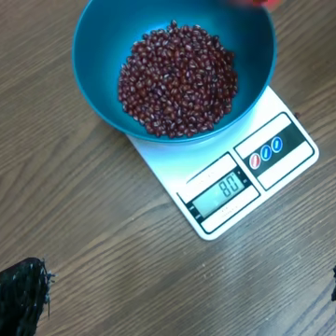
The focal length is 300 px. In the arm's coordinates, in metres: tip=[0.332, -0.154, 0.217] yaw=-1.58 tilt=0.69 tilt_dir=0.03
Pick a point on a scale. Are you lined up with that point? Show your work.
Scale: pixel (165, 177)
Where the gripper would land if it went straight down: (200, 251)
Error right in the picture ≈ -0.035 m
Error up in the picture ≈ 0.073 m
Picture right, in the arm's axes = (cos(yaw), sin(yaw)) = (cos(-1.58), sin(-1.58)) = (-0.009, -1.000)
Picture up, in the arm's axes = (-sin(yaw), cos(yaw)) = (1.000, -0.009)
Move = error right · picture right + error up · picture up = -0.035 · (-0.009, -1.000) + 0.073 · (1.000, -0.009) = (0.073, 0.034) m
New position = tip + move = (0.332, -0.154) + (0.073, 0.034) = (0.405, -0.120) m
Length of the move = √(0.073² + 0.034²) = 0.081 m
Lined up (within 0.02 m)? 0.081 ≥ 0.02, so no
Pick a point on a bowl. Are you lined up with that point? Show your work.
Bowl: pixel (96, 56)
Where the gripper would land if it went straight down: (200, 251)
Error right in the picture ≈ -0.094 m
Error up in the picture ≈ 0.174 m
Picture right, in the arm's axes = (cos(yaw), sin(yaw)) = (cos(-1.58), sin(-1.58)) = (-0.009, -1.000)
Picture up, in the arm's axes = (-sin(yaw), cos(yaw)) = (1.000, -0.009)
Move = error right · picture right + error up · picture up = -0.094 · (-0.009, -1.000) + 0.174 · (1.000, -0.009) = (0.175, 0.092) m
New position = tip + move = (0.332, -0.154) + (0.175, 0.092) = (0.507, -0.062) m
Length of the move = √(0.175² + 0.092²) = 0.198 m
Lined up (within 0.02 m)? 0.198 ≥ 0.02, so no
